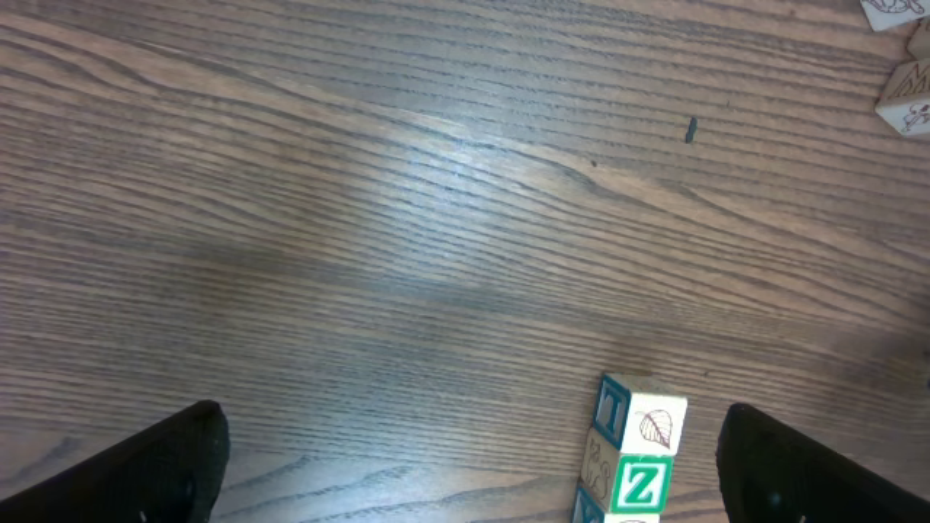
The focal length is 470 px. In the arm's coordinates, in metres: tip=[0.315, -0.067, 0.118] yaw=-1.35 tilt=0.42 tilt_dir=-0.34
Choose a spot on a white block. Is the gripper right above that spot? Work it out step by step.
White block: at (903, 108)
Where the gripper would land: (401, 306)
Error right in the image ~ 0.268 m
Error up in the image ~ 0.102 m
Image right, in the arm's axes = (cos(yaw), sin(yaw)) = (cos(-1.35), sin(-1.35)) = (0.219, -0.976)
Image up, in the arm's axes = (-sin(yaw), cos(yaw)) = (0.976, 0.219)
Move = error right * image right + error up * image up = 0.268 * (0.219, -0.976) + 0.102 * (0.976, 0.219) = (0.158, -0.239) m
Goal = tip + move = (0.315, -0.067) + (0.158, -0.239) = (0.473, -0.306) m
Distance to move = sqrt(0.158**2 + (-0.239)**2) = 0.287 m
Lined up (within 0.02 m)? 0.287 >= 0.02, so no
